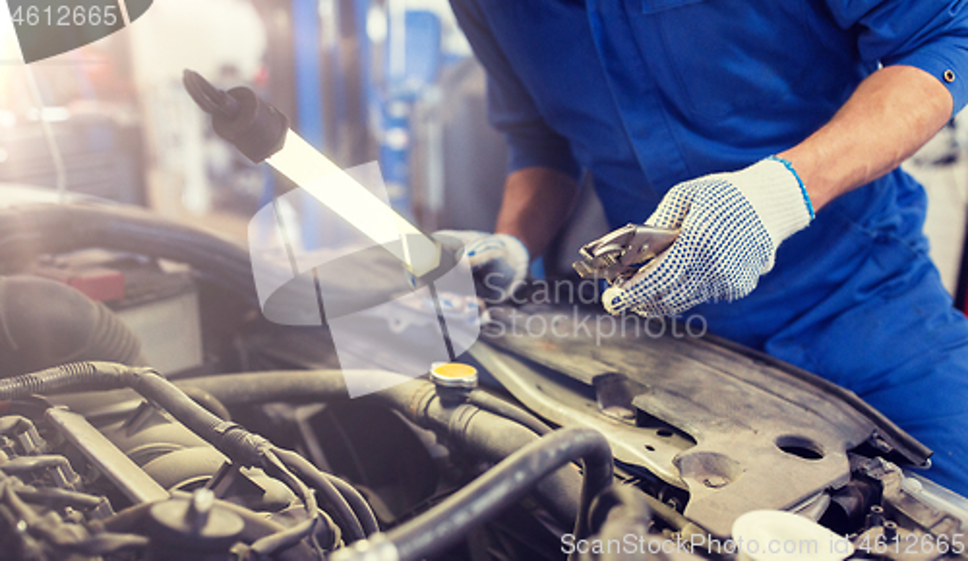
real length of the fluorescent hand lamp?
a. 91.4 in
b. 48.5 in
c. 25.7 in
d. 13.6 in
d. 13.6 in
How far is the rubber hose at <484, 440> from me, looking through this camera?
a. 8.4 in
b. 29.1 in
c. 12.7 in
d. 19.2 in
b. 29.1 in
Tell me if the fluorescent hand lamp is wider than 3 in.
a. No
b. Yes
a. No
